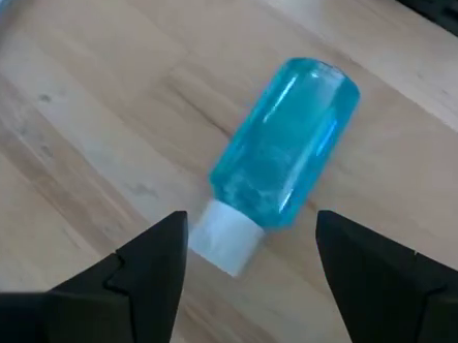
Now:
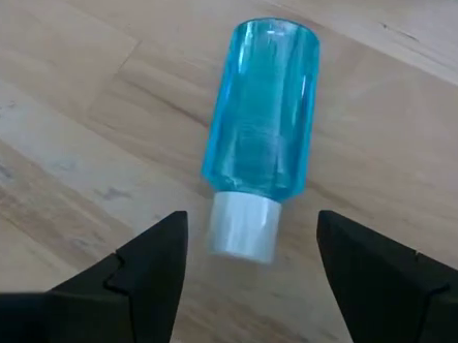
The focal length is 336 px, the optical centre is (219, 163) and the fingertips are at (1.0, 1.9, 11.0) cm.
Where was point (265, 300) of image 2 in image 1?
[257, 311]
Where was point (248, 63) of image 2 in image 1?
[285, 98]
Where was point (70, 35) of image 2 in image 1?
[125, 34]
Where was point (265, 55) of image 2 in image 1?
[303, 94]
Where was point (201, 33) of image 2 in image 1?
[246, 53]
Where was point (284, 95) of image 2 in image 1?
[310, 135]
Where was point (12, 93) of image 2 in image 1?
[65, 80]
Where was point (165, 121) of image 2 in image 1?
[197, 130]
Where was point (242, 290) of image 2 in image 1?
[237, 298]
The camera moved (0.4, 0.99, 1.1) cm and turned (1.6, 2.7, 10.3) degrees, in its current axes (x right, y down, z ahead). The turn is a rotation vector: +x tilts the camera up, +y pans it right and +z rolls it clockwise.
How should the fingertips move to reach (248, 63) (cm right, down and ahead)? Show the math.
Match in image 1: (285, 98)
Lens distortion: small
Corrected for the turn = (285, 98) rotated by (-1.6, -2.7, -10.3) degrees = (257, 99)
Parallax in y = 99 − 63 = 36 px
Pixels from centre = 99 − 163 = -64 px
Depth = (focal length × move down − pixels from centre × move ahead) / parallax = (336 × 0.99 − (-64) × 1.1) / 36 = (332.64 − (-70.4)) / 36 = 403.04 / 36 = 11.2 cm
Right of the camera = (x − centre x) × depth / focal length = (248 − 219) × 11.2 / 336 = 1.0 cm
Down from the camera = (y − centre y) × depth / focal length = (63 − 163) × 11.2 / 336 = -3.3 cm
Offset = (right, down, depth) − fingertips = (1.0, -3.3, 11.2) − (1.0, 1.9, 11.0) = (0.0, -5.2, 0.2) cm
If I closed now, would that point be between the fingertips? no
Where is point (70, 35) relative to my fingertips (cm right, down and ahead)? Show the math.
Match in image 1: (125, 34)
Lens distortion: small
Corrected for the turn = (125, 34) rotated by (-1.6, -2.7, -10.3) degrees = (88, 63)
Parallax in y = 63 − 35 = 28 px
Pixels from centre = 63 − 163 = -100 px
Depth = (focal length × move down − pixels from centre × move ahead) / parallax = (336 × 0.99 − (-100) × 1.1) / 28 = (332.64 − (-110)) / 28 = 442.64 / 28 = 15.8 cm
Right of the camera = (x − centre x) × depth / focal length = (70 − 219) × 15.8 / 336 = -7.0 cm
Down from the camera = (y − centre y) × depth / focal length = (35 − 163) × 15.8 / 336 = -6.0 cm
Offset = (right, down, depth) − fingertips = (-7.0, -6.0, 15.8) − (1.0, 1.9, 11.0) = (-8.0, -7.9, 4.8) cm
If I closed now, would that point be between the fingertips? no
